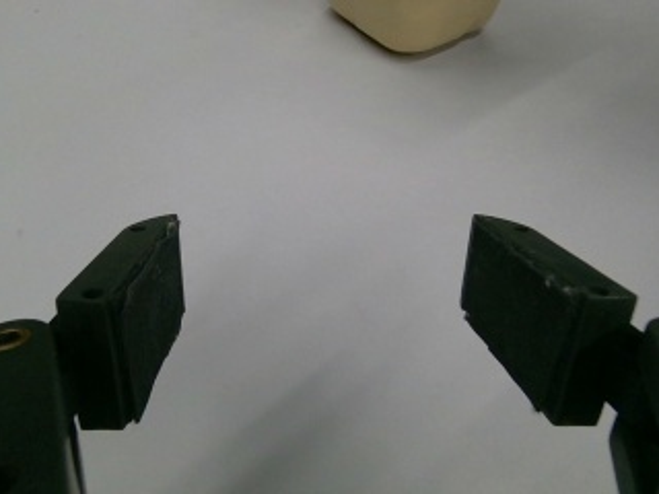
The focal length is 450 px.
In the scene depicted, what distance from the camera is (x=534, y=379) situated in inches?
3.34

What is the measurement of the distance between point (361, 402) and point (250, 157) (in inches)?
4.60

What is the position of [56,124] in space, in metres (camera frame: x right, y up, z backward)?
(-0.128, 0.058, -0.200)

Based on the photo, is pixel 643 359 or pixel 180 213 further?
pixel 180 213

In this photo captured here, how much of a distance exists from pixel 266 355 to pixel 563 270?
0.318 feet

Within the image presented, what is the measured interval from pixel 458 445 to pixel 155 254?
0.359ft

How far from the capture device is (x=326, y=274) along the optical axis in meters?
0.170

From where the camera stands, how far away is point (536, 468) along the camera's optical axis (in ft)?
0.456

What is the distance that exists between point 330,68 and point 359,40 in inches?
1.40

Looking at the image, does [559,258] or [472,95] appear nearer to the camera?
[559,258]

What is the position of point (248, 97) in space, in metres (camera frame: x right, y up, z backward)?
(-0.042, 0.076, -0.226)

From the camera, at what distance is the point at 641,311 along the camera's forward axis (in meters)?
0.177

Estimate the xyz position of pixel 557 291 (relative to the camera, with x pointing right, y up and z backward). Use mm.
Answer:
(38, -7, -78)

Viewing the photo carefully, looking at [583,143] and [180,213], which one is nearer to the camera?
[180,213]

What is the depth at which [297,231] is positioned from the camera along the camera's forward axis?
180mm

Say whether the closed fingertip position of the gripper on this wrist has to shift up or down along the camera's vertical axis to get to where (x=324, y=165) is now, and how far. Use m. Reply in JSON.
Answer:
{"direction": "up", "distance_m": 0.032}

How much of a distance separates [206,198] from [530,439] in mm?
146

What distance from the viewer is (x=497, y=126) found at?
0.765 ft

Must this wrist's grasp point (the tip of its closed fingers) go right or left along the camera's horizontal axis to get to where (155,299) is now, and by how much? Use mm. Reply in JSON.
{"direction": "left", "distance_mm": 30}

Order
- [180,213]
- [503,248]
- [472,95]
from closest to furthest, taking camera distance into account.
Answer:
[503,248]
[180,213]
[472,95]

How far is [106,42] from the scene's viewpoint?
0.241 metres

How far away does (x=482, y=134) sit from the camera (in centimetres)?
22.8

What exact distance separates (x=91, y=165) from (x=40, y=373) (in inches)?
6.08

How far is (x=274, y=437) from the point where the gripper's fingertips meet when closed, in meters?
0.069

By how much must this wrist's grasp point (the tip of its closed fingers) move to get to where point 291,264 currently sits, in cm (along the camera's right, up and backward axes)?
(-1.2, -1.1, -6.3)

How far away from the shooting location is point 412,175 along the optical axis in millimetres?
206

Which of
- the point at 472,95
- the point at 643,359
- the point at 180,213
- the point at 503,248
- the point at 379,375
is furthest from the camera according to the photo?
the point at 472,95
